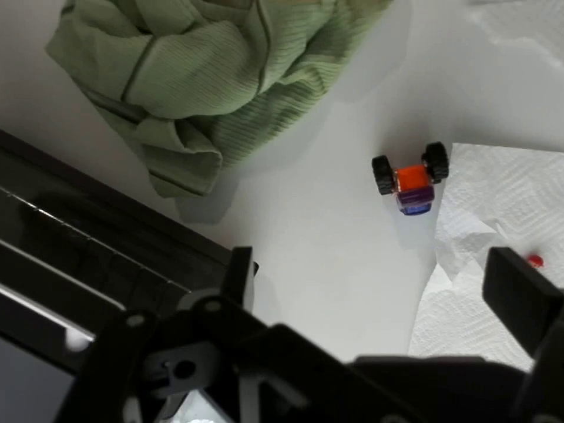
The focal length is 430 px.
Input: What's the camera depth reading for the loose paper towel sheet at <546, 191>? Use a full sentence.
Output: The loose paper towel sheet at <546, 191> is at a depth of 35.8 cm.
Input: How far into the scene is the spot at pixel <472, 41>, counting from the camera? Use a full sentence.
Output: From the look of it, the spot at pixel <472, 41> is 34.3 cm from the camera.
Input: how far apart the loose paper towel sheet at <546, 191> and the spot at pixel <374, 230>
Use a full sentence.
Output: Going straight from the loose paper towel sheet at <546, 191> to the spot at pixel <374, 230> covers 14.6 cm.
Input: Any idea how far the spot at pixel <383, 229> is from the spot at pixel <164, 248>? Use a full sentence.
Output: Between the spot at pixel <383, 229> and the spot at pixel <164, 248>, the distance is 19.5 cm.
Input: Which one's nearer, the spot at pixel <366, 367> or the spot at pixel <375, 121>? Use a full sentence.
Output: Comparing the spot at pixel <366, 367> with the spot at pixel <375, 121>, the nearer to the camera is the spot at pixel <366, 367>.
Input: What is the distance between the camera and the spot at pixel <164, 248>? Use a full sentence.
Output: From the lens, the spot at pixel <164, 248> is about 36.6 cm away.
